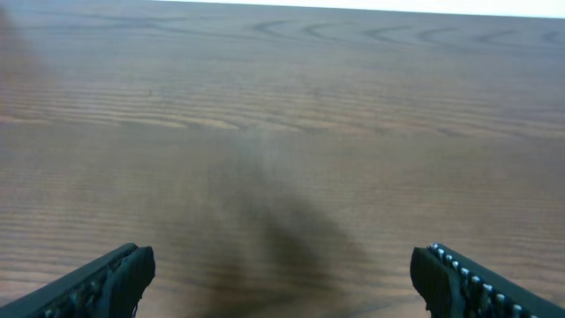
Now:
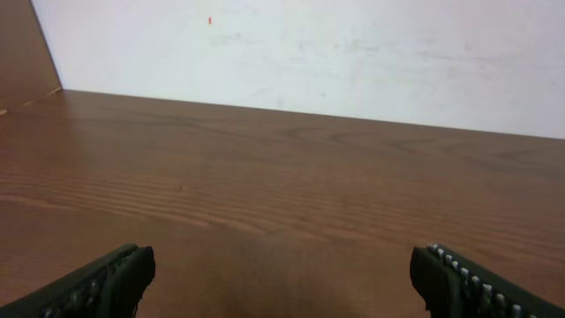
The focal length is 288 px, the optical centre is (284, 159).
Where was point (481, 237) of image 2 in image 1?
[444, 117]
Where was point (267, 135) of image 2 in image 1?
[235, 32]
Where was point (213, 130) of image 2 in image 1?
[176, 30]
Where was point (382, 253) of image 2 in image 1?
[351, 138]
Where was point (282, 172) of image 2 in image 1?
[253, 70]
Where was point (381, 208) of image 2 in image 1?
[353, 97]
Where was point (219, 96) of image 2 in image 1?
out of view
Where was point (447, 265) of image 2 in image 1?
on the gripper
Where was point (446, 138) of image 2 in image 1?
[424, 23]
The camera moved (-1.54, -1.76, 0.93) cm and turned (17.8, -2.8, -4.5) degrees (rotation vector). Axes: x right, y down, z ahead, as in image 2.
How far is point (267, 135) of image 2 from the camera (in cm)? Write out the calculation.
In image 1: (235, 32)
Lens distortion: small
Corrected for the turn = (235, 32) rotated by (-17.8, 2.8, 4.5) degrees = (259, 127)
Shift in x = 259 - 267 = -8 px, too small to triangulate
Depth ≈ 52.0 cm
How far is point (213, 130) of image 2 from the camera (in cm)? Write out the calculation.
In image 1: (176, 30)
Lens distortion: small
Corrected for the turn = (176, 30) rotated by (-17.8, 2.8, 4.5) degrees = (206, 122)
Shift in y = 122 - 130 = -8 px, too small to triangulate
Depth ≈ 52.3 cm
